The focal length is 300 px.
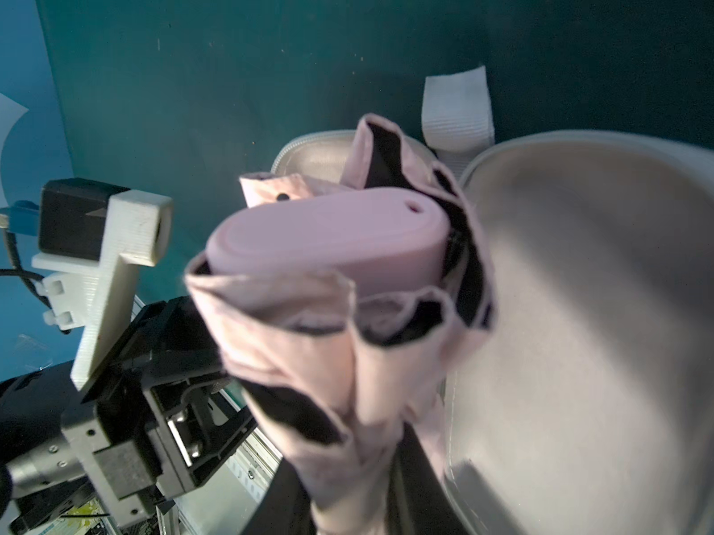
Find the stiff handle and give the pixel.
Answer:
(325, 241)

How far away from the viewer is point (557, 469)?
0.492 ft

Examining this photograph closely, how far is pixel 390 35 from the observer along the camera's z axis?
12.6 centimetres

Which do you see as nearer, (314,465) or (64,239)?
(314,465)

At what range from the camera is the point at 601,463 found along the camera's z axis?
138 mm

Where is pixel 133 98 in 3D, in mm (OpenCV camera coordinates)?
(-197, -138, 250)

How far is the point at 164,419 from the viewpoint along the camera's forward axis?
13.2 cm

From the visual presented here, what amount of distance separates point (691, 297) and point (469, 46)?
11.1cm

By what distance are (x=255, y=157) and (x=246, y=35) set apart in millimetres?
62

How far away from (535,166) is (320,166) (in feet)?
0.33

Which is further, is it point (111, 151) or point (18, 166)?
point (18, 166)

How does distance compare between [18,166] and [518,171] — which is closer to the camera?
[518,171]

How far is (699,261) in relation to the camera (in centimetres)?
10.0

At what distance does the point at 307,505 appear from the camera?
0.214 feet

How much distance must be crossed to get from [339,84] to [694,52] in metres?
0.12

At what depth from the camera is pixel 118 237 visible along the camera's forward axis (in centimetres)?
12.7

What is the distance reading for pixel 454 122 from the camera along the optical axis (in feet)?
0.40

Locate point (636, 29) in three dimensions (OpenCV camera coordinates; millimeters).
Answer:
(84, -67, 91)
